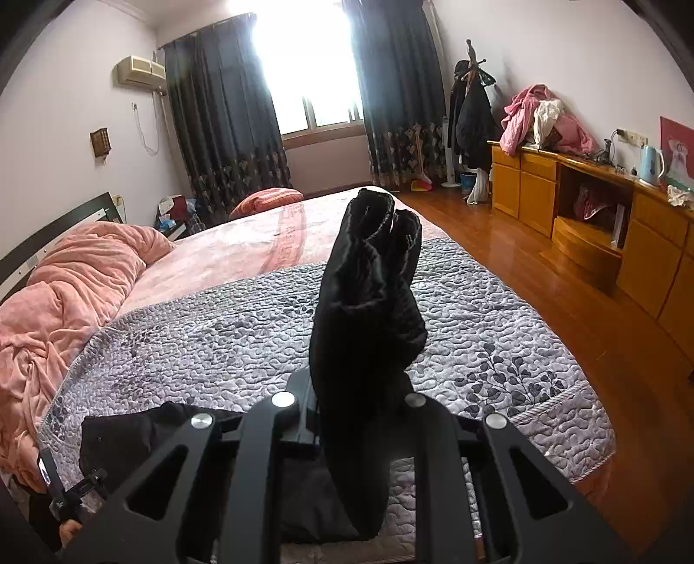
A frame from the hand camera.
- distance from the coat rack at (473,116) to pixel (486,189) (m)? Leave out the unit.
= 0.773
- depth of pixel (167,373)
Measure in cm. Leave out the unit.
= 50.7
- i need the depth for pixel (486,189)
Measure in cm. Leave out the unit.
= 232.8
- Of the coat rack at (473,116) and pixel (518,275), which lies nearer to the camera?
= pixel (518,275)
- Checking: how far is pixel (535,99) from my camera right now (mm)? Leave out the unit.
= 1264
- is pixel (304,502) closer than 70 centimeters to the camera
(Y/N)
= Y.
